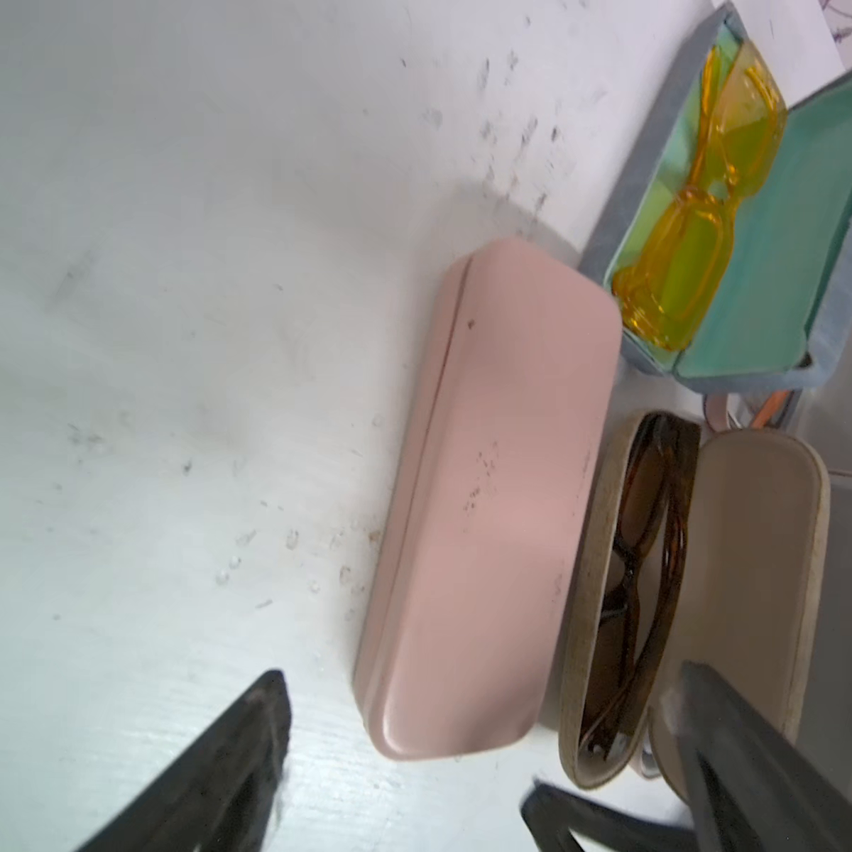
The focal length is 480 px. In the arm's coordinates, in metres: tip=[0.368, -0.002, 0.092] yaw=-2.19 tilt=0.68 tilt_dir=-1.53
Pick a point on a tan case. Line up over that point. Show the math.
Tan case: at (756, 591)
Where the gripper would land: (359, 555)
Error right in the image ≈ 0.152 m
Error up in the image ≈ -0.026 m
Image right, in the arm's axes = (cos(yaw), sin(yaw)) = (cos(-2.19), sin(-2.19)) = (-0.580, -0.814)
Image up, in the arm's axes = (-sin(yaw), cos(yaw)) = (0.814, -0.580)
Move = error right · image right + error up · image up = 0.152 · (-0.580, -0.814) + (-0.026) · (0.814, -0.580) = (-0.109, -0.109) m
Goal = tip + move = (0.368, -0.002) + (-0.109, -0.109) = (0.259, -0.111) m
Length of the move = √((-0.109)² + (-0.109)²) = 0.154 m
Lined up before the move (within 0.02 m)? 0.154 ≥ 0.02, so no
